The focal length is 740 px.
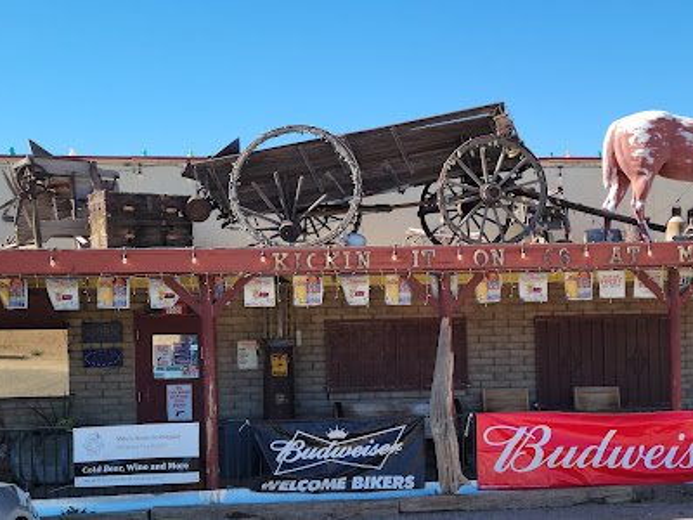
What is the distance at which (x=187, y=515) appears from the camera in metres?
8.40

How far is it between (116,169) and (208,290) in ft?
16.1

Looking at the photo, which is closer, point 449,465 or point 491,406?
point 449,465

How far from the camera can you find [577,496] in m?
8.42

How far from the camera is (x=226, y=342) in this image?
36.9ft

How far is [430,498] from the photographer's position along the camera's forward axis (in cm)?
839

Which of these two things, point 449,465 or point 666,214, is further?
point 666,214

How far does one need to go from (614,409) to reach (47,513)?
24.8 feet

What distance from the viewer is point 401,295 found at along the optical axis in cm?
878

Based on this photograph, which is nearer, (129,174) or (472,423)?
(472,423)

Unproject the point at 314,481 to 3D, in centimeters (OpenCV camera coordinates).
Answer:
(-36, 250, 847)

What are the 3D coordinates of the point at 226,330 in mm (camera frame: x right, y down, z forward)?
(-1788, 1048, 11257)

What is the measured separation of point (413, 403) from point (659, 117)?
527 cm

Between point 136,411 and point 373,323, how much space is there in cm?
369

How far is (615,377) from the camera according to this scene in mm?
11007

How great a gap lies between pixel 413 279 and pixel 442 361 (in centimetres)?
100

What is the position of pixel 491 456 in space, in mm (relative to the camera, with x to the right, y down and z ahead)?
(1669, 2268, 8484)

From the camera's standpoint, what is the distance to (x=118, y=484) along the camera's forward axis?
8552 millimetres

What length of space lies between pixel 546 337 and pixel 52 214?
23.5 ft

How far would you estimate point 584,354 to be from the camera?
11062 millimetres

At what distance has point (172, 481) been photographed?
859 cm
